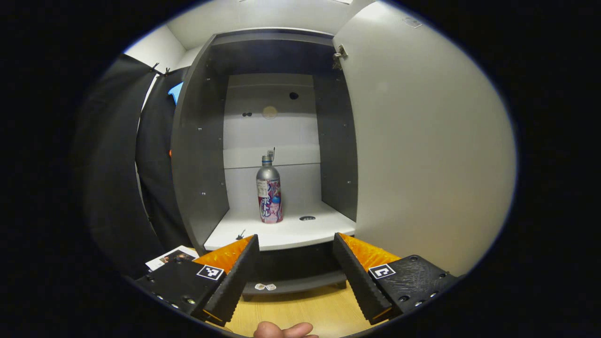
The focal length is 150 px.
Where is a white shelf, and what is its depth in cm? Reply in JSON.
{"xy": [281, 233], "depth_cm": 30.7}
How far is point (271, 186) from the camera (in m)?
0.364
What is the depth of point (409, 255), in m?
0.141
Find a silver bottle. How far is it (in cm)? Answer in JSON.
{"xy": [269, 192], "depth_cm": 36.4}
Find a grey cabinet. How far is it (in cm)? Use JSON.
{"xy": [200, 154], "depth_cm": 29.1}
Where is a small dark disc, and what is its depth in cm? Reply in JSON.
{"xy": [307, 218], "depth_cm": 39.0}
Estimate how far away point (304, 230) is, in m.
0.314
